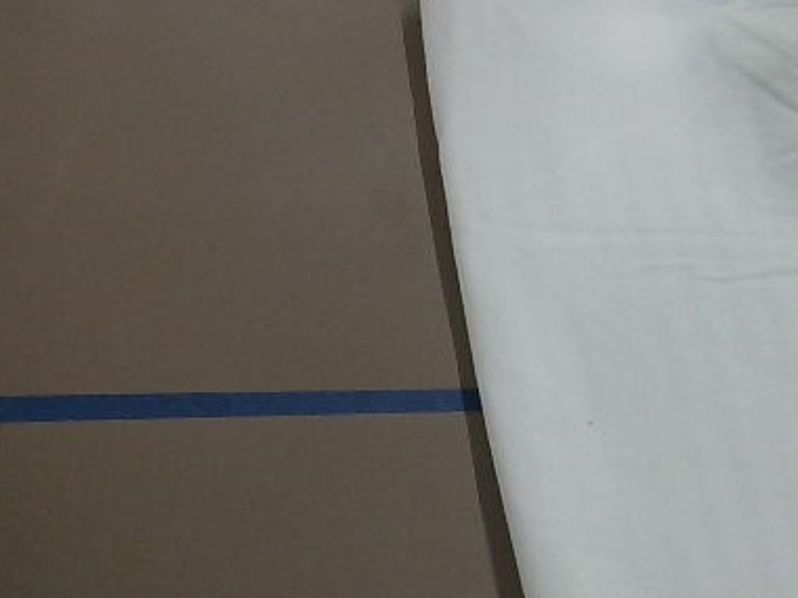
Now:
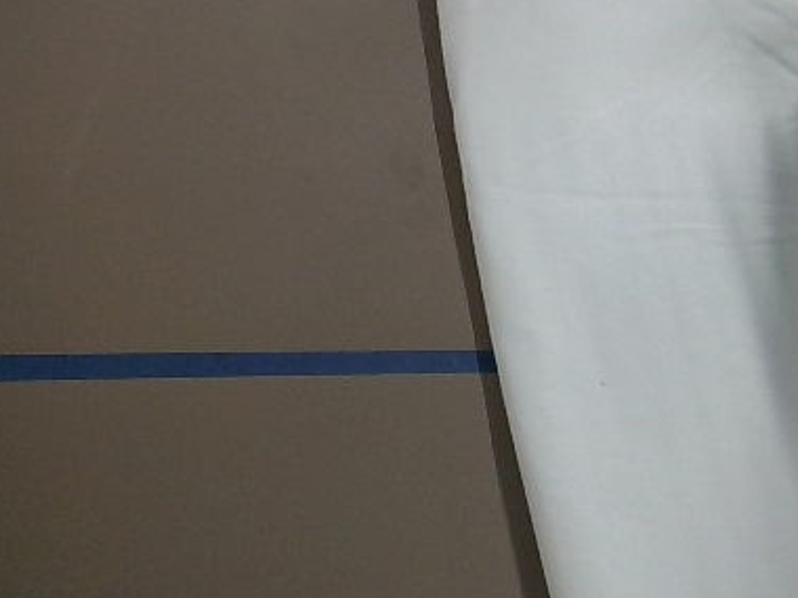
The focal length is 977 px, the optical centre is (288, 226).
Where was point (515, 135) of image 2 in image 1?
[501, 170]
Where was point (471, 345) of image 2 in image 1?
[455, 384]
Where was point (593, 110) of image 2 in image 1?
[581, 144]
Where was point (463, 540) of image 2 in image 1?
[445, 585]
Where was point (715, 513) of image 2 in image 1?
[704, 556]
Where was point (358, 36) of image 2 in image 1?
[342, 70]
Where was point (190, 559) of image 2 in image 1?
out of view
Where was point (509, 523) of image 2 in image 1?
[493, 568]
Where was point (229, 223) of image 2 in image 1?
[209, 260]
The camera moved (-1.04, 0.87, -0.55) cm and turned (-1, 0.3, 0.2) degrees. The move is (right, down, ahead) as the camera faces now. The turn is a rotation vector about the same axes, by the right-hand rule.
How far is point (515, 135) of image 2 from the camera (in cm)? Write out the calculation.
In image 1: (501, 170)
Lens distortion: small
Corrected for the turn = (501, 170) rotated by (1, -0.3, -0.2) degrees = (496, 152)
Parallax in x = 496 - 515 = -19 px
Pixels from centre = 496 - 288 = 208 px
Depth = (focal length × move right - pixels from centre × move ahead) / parallax = (977 × (-1.04) - 208 × (-0.55)) / (-19) = (-1016.08 - (-114.4)) / (-19) = -901.68 / (-19) = 47.5 cm
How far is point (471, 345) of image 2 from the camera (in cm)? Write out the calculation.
In image 1: (455, 384)
Lens distortion: small
Corrected for the turn = (455, 384) rotated by (1, -0.3, -0.2) degrees = (450, 366)
Parallax in x = 450 - 471 = -21 px
Pixels from centre = 450 - 288 = 162 px
Depth = (focal length × move right - pixels from centre × move ahead) / parallax = (977 × (-1.04) - 162 × (-0.55)) / (-21) = (-1016.08 - (-89.1)) / (-21) = -926.98 / (-21) = 44.1 cm
